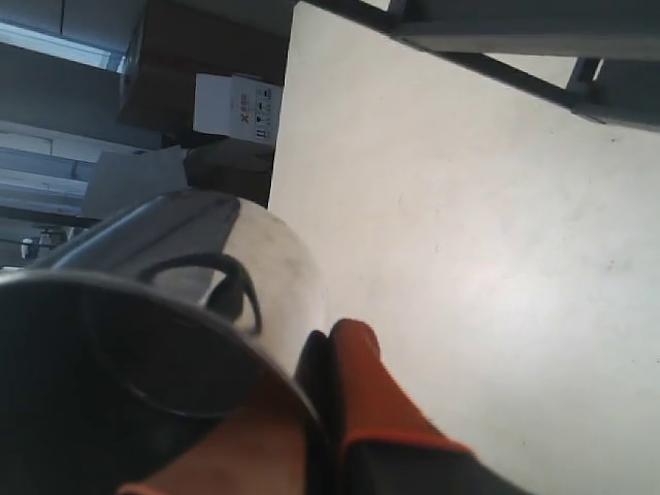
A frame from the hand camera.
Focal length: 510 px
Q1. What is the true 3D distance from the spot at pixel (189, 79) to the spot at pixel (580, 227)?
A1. approx. 1.74 m

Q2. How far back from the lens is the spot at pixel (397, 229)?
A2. approx. 0.57 m

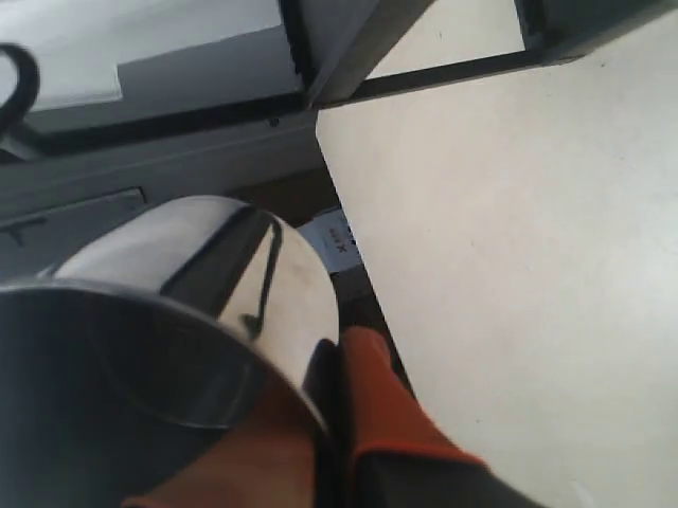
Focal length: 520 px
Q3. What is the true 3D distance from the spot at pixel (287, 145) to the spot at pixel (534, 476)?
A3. approx. 1.53 m

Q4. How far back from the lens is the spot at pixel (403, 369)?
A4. approx. 0.93 m

